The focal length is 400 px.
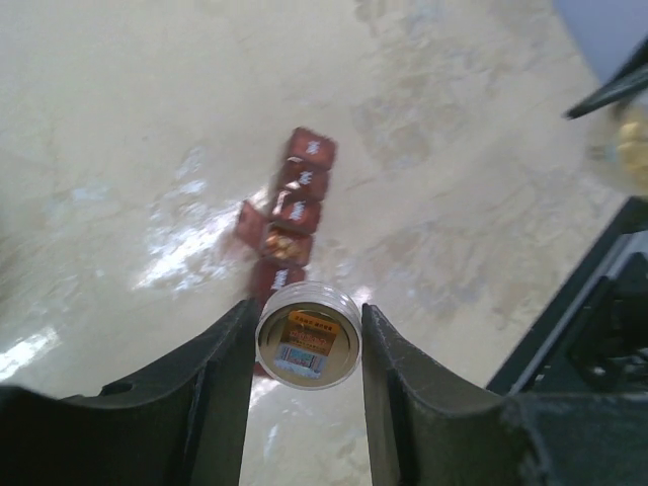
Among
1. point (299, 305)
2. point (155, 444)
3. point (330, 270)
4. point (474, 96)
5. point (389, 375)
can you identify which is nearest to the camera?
point (155, 444)

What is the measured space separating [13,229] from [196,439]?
0.27 metres

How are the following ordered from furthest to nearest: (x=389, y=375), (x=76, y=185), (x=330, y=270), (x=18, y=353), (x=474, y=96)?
(x=474, y=96) → (x=330, y=270) → (x=76, y=185) → (x=18, y=353) → (x=389, y=375)

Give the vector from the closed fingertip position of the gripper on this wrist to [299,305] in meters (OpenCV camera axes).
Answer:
(-0.003, -0.004, -0.012)

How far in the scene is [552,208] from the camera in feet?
1.54

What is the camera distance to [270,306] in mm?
140

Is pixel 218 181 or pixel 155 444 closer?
pixel 155 444

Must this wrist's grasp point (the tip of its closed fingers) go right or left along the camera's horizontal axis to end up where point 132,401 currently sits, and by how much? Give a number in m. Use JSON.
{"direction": "left", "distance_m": 0.021}

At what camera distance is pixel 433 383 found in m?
0.07

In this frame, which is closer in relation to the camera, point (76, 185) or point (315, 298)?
point (315, 298)

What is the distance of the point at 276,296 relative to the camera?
0.15 metres

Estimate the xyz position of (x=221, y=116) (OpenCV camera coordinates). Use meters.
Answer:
(-0.091, -0.107, 0.326)

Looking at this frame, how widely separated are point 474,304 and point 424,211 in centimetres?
10.7

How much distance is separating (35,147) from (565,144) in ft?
1.83

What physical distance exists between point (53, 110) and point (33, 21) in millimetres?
68

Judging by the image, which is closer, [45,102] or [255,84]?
[45,102]

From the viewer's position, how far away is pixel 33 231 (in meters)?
0.26

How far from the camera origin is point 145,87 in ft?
1.00

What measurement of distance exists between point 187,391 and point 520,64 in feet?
1.84

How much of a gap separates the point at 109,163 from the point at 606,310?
1.765 feet

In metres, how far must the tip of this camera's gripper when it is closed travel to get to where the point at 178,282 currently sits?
0.18

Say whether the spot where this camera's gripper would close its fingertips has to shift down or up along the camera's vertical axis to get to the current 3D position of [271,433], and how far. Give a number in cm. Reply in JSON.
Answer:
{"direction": "down", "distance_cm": 11.9}

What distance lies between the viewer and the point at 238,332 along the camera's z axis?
4.22 inches

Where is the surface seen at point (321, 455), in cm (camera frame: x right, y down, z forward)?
(-0.7, 16.7, 31.3)

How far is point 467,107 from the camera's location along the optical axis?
441 millimetres

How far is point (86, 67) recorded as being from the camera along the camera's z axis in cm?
29.1

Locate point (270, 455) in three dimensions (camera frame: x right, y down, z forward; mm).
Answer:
(-45, 159, 298)
